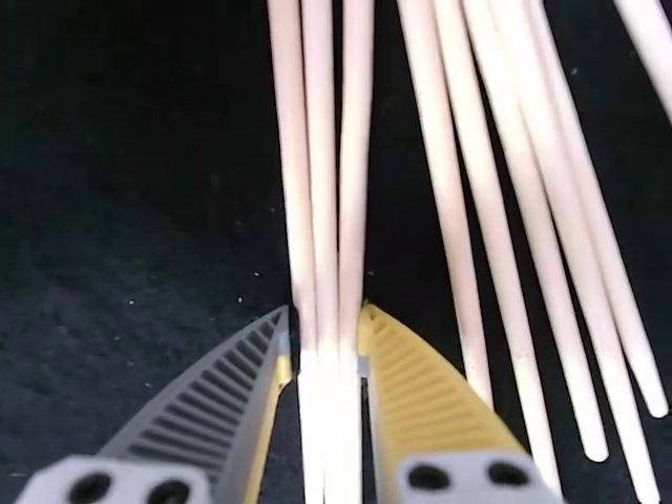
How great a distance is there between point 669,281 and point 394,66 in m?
0.08

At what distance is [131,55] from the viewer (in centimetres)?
9.2

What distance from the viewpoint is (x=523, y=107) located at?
0.330 ft

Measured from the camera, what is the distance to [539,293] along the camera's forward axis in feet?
0.39

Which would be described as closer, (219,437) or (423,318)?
(219,437)

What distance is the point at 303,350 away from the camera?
0.12 m

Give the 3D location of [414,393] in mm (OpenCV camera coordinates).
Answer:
(16, 28, 95)

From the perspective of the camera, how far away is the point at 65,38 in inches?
3.54

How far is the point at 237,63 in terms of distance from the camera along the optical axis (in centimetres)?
9.4

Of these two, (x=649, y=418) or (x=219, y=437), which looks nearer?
(x=219, y=437)

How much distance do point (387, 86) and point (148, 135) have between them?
5.1 centimetres

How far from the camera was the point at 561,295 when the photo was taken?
0.12 meters

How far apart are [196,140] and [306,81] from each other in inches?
1.02

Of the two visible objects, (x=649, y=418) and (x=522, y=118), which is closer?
(x=522, y=118)

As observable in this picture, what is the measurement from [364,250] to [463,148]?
32mm

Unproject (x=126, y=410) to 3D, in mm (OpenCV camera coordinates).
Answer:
(-58, 43, 132)

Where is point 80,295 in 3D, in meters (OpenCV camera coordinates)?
(-0.061, 0.010, 0.115)

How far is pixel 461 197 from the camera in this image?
10.8cm

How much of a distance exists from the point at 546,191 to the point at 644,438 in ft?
0.28

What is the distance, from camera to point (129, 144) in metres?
0.10
